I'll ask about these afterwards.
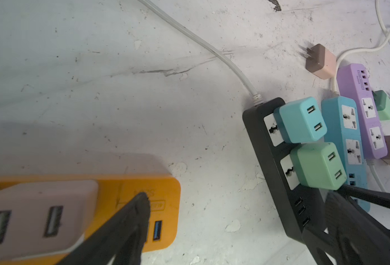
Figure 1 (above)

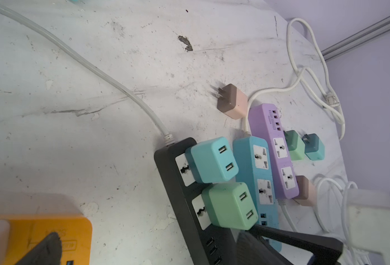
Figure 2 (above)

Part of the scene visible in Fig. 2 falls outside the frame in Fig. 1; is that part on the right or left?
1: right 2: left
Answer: 1
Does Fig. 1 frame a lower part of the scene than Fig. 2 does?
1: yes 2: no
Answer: 1
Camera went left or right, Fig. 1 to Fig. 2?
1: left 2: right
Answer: 2
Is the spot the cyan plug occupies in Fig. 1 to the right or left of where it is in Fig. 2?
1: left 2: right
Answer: 2
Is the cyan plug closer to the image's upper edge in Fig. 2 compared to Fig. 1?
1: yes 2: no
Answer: 2
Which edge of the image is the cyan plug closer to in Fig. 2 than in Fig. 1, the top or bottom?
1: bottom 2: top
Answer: 1
